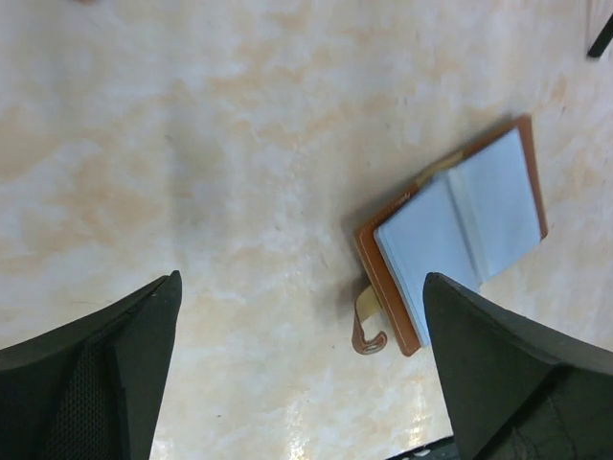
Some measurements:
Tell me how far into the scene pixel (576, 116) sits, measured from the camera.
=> 12.6 inches.
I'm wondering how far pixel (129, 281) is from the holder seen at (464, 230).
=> 8.4 inches.
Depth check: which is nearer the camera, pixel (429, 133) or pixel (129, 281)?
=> Pixel (129, 281).
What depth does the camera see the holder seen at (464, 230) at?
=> 11.3 inches.
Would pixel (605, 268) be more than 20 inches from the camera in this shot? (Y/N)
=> N.
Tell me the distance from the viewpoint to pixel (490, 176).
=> 11.5 inches.
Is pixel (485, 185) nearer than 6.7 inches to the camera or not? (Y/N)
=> N.
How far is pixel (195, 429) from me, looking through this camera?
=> 9.7 inches.
